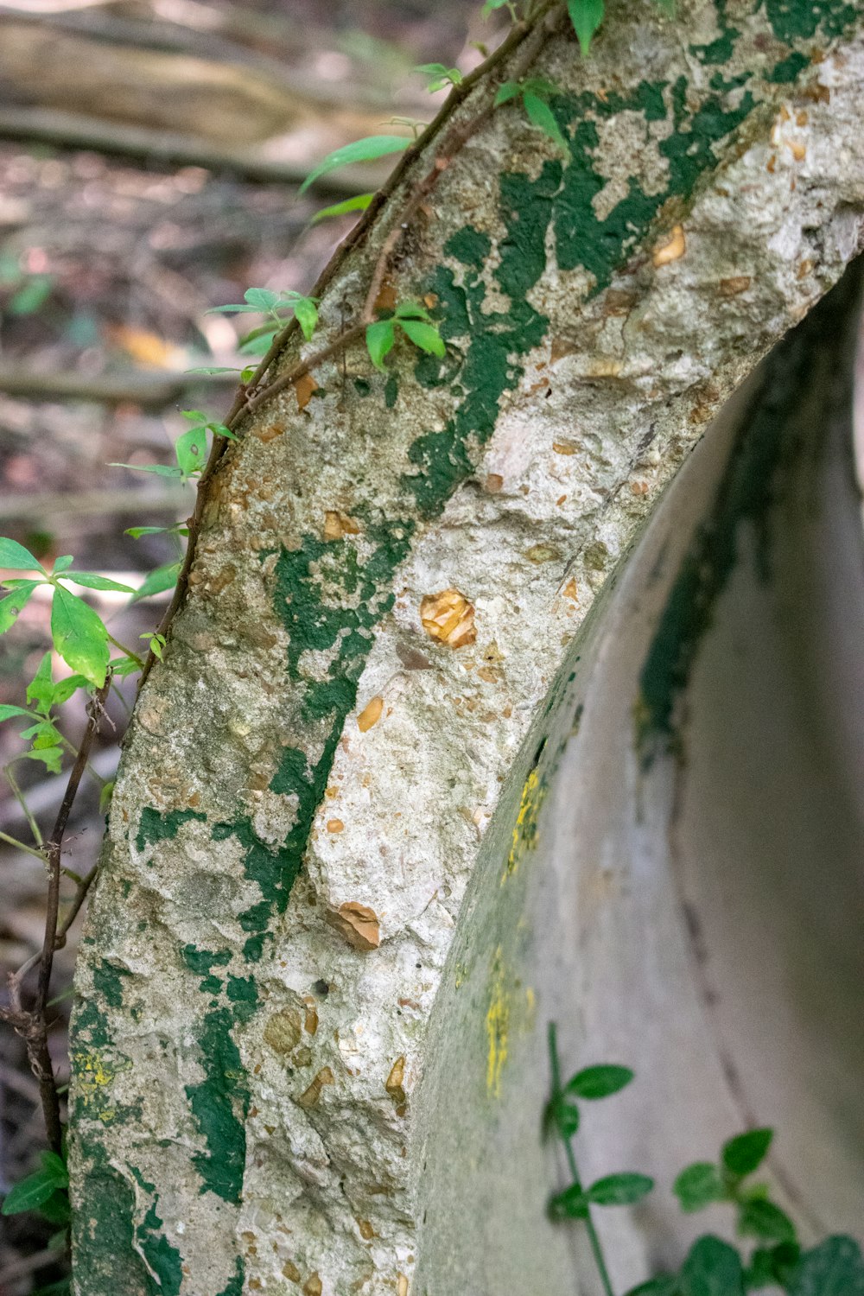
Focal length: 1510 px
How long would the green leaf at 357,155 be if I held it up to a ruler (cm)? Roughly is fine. 3 cm
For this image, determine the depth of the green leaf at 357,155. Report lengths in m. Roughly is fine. 0.46 m
